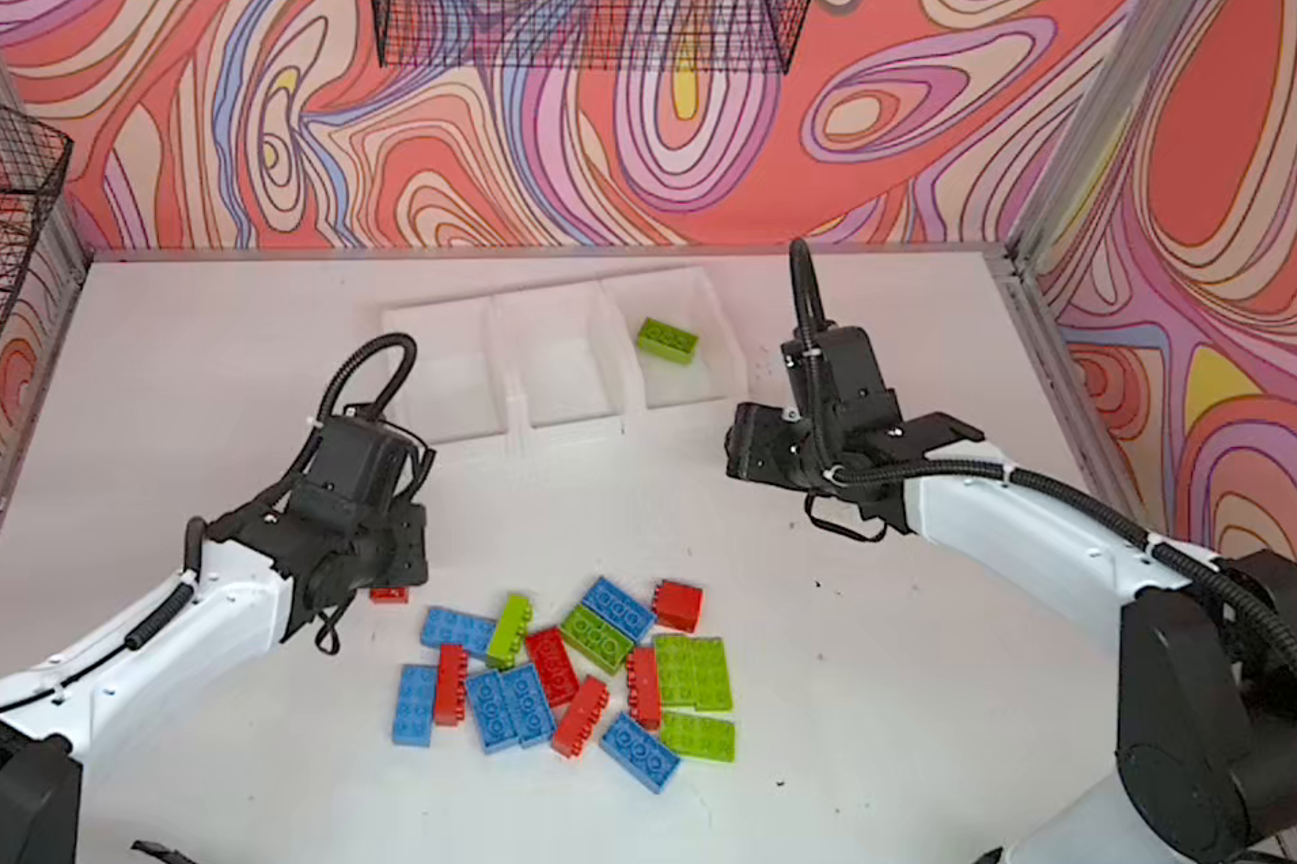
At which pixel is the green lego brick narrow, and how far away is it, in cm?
(516, 609), 91.3 cm
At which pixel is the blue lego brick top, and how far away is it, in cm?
(625, 613), 91.9 cm
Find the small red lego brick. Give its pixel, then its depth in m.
(674, 603), 0.924 m
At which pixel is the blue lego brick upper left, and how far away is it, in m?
(471, 632), 0.905 m
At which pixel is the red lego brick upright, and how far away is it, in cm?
(643, 669), 87.3 cm
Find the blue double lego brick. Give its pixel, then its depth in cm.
(508, 707), 85.0 cm
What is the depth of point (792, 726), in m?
0.866
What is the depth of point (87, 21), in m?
1.034
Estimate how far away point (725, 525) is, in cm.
99.7
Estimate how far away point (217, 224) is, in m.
1.248
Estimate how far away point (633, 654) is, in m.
0.889
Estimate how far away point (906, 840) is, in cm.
82.3
